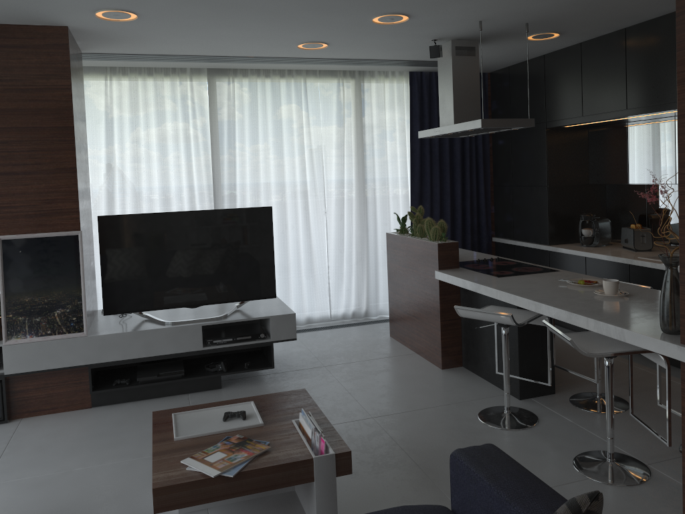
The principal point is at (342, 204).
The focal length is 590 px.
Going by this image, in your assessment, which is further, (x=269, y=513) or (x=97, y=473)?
(x=97, y=473)

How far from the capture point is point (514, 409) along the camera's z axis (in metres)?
3.65

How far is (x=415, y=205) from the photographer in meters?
6.23

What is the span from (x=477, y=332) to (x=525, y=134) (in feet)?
7.84

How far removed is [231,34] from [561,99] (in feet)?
9.74

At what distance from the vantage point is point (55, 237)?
389cm

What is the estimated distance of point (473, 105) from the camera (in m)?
4.81

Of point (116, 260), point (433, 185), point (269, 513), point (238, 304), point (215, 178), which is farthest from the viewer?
point (433, 185)

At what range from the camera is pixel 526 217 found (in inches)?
232

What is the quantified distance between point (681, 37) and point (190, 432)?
2.69 meters

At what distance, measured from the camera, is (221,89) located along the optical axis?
18.5ft

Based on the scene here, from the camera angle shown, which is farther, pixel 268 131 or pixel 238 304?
pixel 268 131

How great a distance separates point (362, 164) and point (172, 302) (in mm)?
2546

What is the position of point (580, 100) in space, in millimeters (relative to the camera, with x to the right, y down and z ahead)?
(2046, -888, 5070)

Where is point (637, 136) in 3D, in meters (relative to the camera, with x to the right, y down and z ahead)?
(2.55, -0.58, 5.12)

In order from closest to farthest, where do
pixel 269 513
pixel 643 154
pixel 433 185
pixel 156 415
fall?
pixel 269 513 → pixel 156 415 → pixel 643 154 → pixel 433 185

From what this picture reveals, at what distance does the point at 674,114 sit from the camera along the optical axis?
4544 mm

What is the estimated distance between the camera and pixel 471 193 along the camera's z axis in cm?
645

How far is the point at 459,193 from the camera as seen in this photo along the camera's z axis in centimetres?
635

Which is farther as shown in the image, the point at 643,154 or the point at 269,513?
the point at 643,154

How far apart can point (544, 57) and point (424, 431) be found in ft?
12.1

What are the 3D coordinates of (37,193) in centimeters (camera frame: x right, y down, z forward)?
(-199, -7, 385)

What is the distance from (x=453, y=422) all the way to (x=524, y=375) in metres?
0.63
